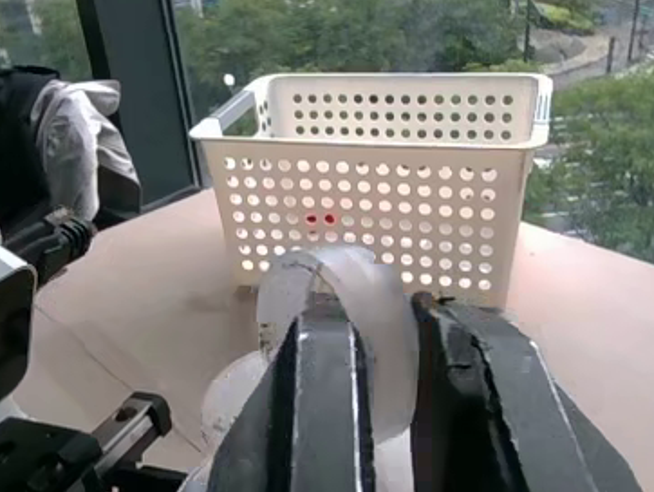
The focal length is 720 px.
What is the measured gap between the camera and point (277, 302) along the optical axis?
4.40 inches

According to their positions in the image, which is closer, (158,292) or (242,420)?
(242,420)

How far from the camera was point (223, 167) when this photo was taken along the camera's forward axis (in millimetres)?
528

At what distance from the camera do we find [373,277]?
3.91 inches

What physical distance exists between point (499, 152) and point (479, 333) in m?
0.40

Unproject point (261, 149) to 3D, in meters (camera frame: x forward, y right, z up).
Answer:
(0.515, -0.048, 0.068)

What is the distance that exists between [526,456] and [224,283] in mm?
502

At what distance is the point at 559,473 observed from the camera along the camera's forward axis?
6.3cm

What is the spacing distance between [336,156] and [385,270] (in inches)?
16.01

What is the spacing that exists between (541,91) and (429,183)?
123 mm

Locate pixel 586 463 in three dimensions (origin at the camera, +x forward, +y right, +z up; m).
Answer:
(0.064, 0.024, -0.020)

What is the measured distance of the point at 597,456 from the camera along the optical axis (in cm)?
6.6

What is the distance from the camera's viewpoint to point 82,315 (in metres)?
0.54

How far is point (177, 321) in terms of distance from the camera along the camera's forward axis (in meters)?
0.52

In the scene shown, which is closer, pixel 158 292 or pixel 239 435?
pixel 239 435

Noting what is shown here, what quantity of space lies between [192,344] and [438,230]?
0.625ft

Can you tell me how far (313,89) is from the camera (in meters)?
0.62

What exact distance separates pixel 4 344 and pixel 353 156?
36.5 cm

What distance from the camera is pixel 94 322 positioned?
53.0 centimetres

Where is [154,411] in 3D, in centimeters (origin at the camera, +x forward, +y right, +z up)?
(19.8, -4.9, -4.7)
